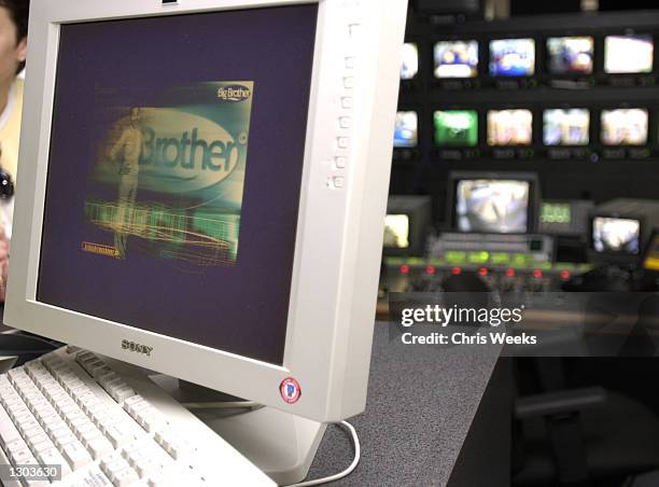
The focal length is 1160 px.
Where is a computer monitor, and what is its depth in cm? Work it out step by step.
Position in the image: (493, 202)
Opposite edges: (449, 200), (538, 203)
Apparent size = sqrt((538 - 449)^2 + (203 - 200)^2) = 89 px
Real size: about 25.2 cm
Distance from the camera = focal length * real size / apparent size = 1160 * 25.2 / 89 = 328.4 cm
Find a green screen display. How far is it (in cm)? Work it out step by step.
Position in the image: (457, 128)
Opposite edges: (435, 127), (477, 128)
Apparent size = sqrt((477 - 435)^2 + (128 - 127)^2) = 42 px
Real size: about 14.2 cm
Distance from the camera = focal length * real size / apparent size = 1160 * 14.2 / 42 = 392.2 cm
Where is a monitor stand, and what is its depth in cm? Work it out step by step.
Position in the image: (254, 431)
Opposite edges: (151, 377), (312, 459)
Apparent size = sqrt((312 - 151)^2 + (459 - 377)^2) = 181 px
Real size: about 13.6 cm
Distance from the camera = focal length * real size / apparent size = 1160 * 13.6 / 181 = 87.2 cm
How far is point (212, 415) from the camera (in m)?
0.912
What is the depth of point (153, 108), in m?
0.889
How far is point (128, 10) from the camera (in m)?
0.912
